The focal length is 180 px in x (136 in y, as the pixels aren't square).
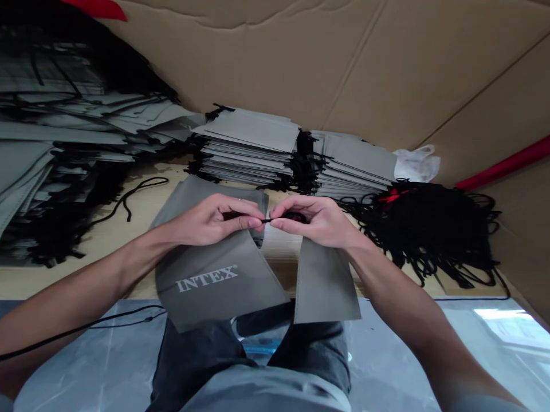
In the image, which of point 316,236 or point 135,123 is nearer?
point 316,236

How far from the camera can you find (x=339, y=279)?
295 millimetres

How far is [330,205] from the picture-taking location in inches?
9.20

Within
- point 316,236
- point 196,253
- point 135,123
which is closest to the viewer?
point 316,236

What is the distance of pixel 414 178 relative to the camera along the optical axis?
0.589 m

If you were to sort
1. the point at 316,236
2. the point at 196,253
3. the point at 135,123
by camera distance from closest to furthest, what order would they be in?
the point at 316,236 → the point at 196,253 → the point at 135,123

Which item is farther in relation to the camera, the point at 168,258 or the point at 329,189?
the point at 329,189

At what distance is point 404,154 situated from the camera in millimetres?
568

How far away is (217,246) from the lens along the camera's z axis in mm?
249

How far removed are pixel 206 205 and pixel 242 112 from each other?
0.361 m

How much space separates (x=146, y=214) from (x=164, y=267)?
15.2 cm

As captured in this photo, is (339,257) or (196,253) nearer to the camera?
(196,253)

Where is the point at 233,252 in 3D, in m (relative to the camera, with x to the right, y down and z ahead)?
(-0.057, 0.084, 0.240)

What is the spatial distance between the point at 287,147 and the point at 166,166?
320 millimetres

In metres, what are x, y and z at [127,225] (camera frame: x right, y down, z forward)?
(-0.274, 0.049, 0.323)

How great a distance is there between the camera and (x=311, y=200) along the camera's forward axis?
235 mm

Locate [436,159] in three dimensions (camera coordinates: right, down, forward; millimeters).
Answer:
(486, -185, 562)

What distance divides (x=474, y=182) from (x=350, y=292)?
0.448 meters

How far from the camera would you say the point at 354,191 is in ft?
1.508

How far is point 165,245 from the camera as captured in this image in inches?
8.36

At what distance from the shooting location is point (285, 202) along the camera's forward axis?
23.6cm

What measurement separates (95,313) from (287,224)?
275 mm

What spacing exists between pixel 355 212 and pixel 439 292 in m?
0.251
